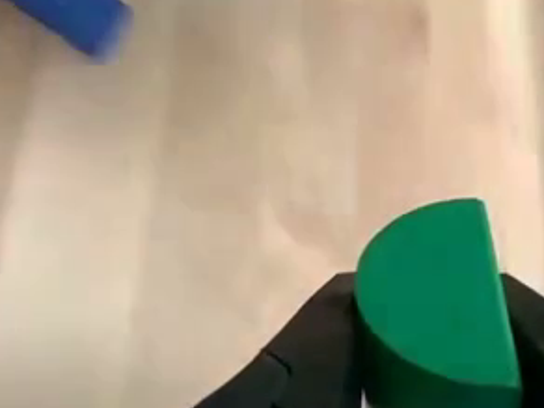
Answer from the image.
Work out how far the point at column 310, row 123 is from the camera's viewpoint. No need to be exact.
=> 28 cm
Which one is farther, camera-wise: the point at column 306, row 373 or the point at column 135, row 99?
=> the point at column 135, row 99
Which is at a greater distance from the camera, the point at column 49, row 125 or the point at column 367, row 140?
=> the point at column 367, row 140
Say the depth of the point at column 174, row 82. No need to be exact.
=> 26 cm
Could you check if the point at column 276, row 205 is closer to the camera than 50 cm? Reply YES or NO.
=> YES
